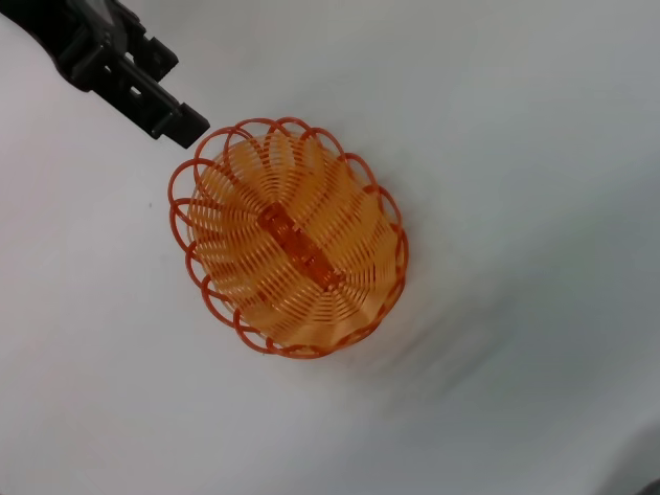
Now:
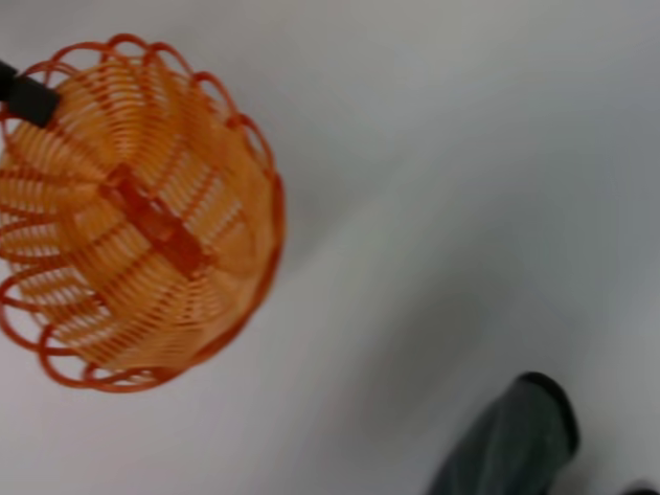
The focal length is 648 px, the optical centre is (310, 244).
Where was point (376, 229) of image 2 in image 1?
[522, 271]
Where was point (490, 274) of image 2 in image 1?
[646, 337]
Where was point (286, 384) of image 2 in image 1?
[405, 421]
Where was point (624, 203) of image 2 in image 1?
out of view
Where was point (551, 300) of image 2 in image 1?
out of view
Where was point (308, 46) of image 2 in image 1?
[467, 66]
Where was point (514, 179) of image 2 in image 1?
out of view
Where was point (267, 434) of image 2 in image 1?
[379, 471]
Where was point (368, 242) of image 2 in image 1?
[512, 283]
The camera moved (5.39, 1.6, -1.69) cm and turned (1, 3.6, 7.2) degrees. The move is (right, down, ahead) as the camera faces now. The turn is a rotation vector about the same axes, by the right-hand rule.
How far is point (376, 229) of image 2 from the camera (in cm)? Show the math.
Same point in image 1: (522, 271)
Lens distortion: small
With the camera's turn undone = (522, 271) rotated by (-1, -3.6, -7.2) degrees = (480, 258)
Disparity in x = 480 - 376 = 104 px
Pixels from centre = 480 - 310 = 170 px
Depth = (focal length × move right - pixels from centre × move ahead) / disparity = (648 × 5.39 - 170 × (-1.69)) / 104 = (3492.72 - (-287.3)) / 104 = 3780.02 / 104 = 36.3 cm
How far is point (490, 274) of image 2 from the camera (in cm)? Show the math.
Same point in image 1: (646, 337)
Lens distortion: small
With the camera's turn undone = (646, 337) rotated by (-1, -3.6, -7.2) degrees = (606, 306)
Disparity in x = 606 - 490 = 116 px
Pixels from centre = 606 - 310 = 296 px
Depth = (focal length × move right - pixels from centre × move ahead) / disparity = (648 × 5.39 - 296 × (-1.69)) / 116 = (3492.72 - (-500.24)) / 116 = 3992.96 / 116 = 34.4 cm
